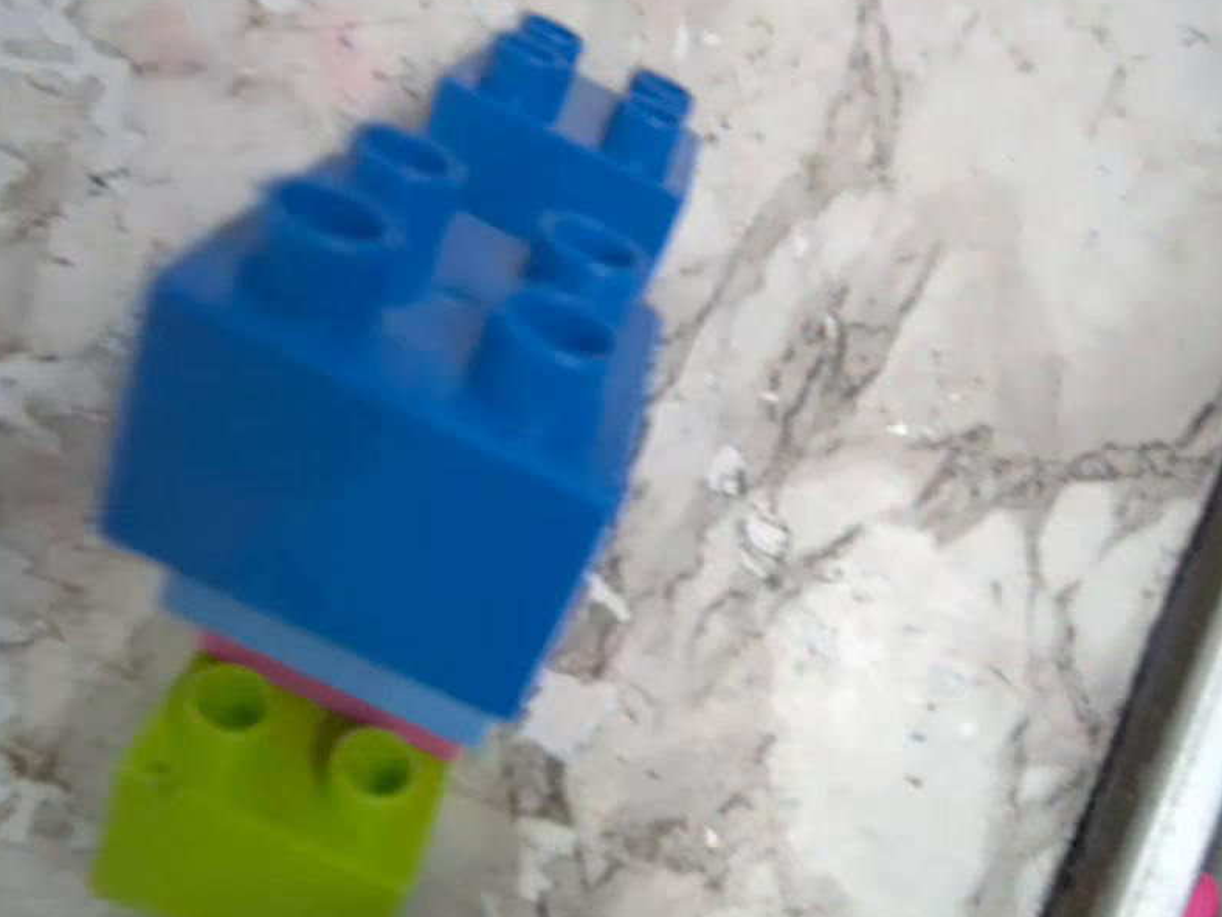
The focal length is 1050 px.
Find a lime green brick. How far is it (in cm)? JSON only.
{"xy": [261, 861], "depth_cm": 10.5}
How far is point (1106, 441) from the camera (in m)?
0.165
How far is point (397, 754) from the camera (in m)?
0.112
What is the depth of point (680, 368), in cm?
15.6
